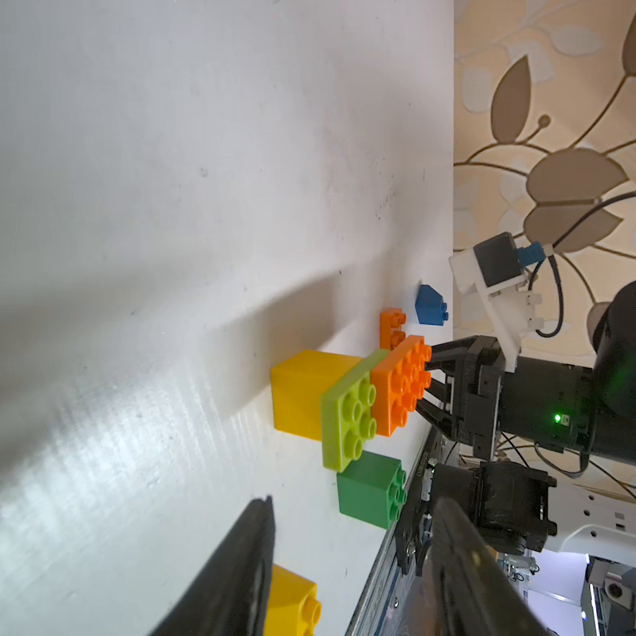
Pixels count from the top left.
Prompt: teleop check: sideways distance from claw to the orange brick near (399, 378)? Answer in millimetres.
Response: 22 mm to the right to line up with the orange brick near (399, 378).

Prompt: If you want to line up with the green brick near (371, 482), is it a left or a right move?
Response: Right, as far as I can tell.

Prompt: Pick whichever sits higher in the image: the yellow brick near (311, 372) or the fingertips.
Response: In the image, the yellow brick near (311, 372) appears higher than the fingertips.

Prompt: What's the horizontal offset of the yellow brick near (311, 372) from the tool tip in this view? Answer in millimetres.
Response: 21 mm to the left, more or less.

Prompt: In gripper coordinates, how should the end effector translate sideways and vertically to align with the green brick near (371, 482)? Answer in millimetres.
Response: To line the gripper up with the green brick near (371, 482) in its own frame, it should move 12 mm to the right and 117 mm down.

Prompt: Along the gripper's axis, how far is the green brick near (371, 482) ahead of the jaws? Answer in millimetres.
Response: 107 mm ahead.

